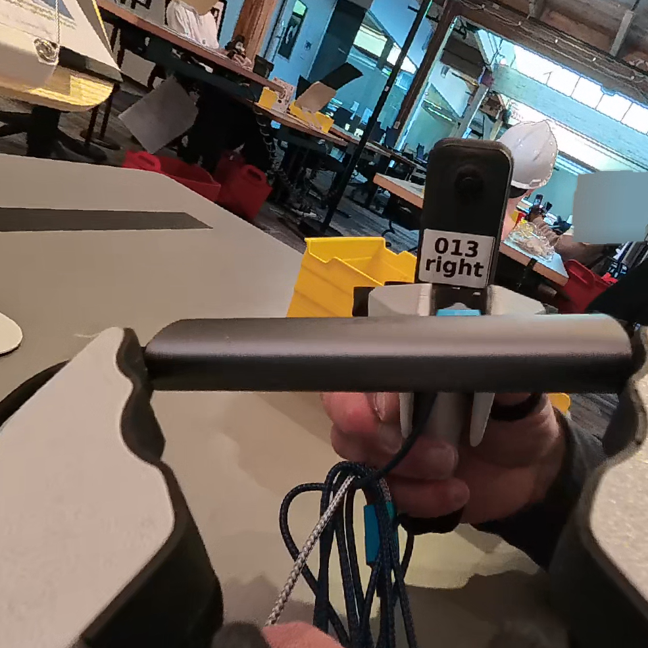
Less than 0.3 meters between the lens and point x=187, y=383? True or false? true
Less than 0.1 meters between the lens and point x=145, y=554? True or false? true
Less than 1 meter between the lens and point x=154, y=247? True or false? true
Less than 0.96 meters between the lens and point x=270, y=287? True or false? true
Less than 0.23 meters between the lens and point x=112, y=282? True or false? false
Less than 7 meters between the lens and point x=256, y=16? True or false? true
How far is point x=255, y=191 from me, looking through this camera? ~3.65 meters
